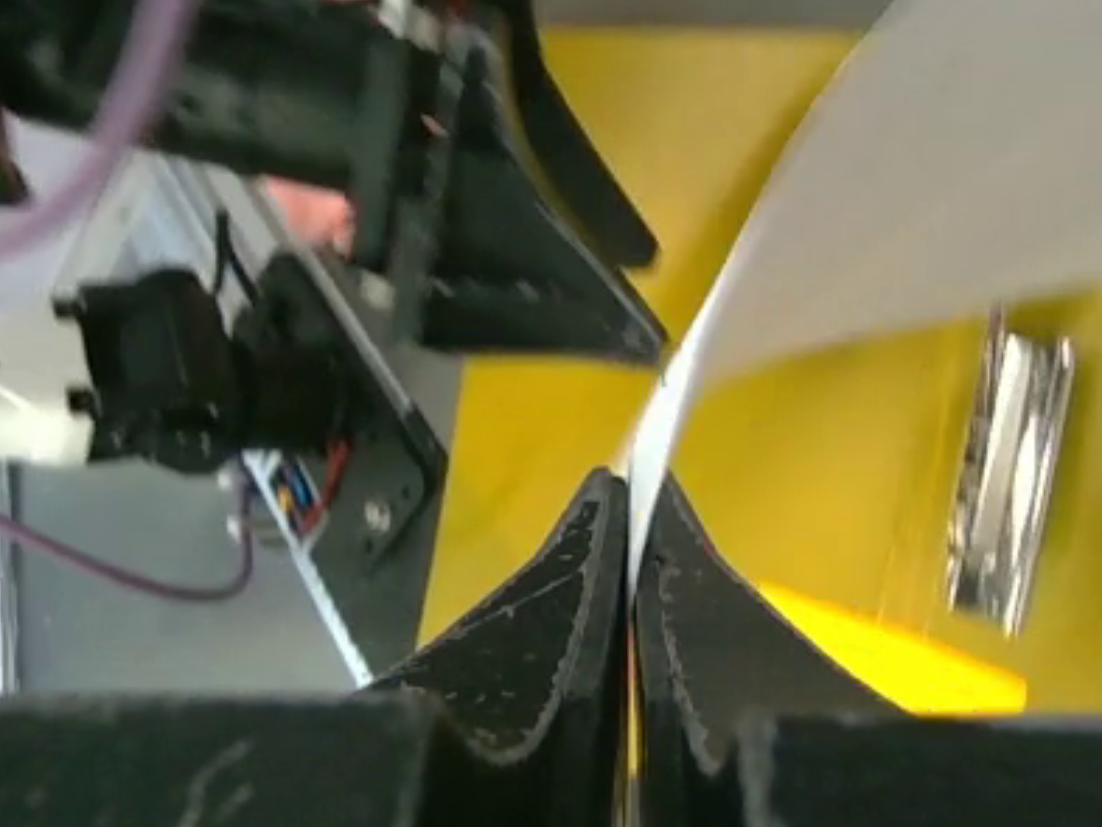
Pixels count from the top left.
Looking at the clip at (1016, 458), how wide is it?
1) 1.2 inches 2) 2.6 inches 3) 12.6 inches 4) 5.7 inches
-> 1)
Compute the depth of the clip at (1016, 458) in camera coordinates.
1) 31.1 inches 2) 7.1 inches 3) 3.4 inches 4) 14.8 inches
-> 4)
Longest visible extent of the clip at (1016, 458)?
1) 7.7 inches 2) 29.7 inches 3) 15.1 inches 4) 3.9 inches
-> 4)
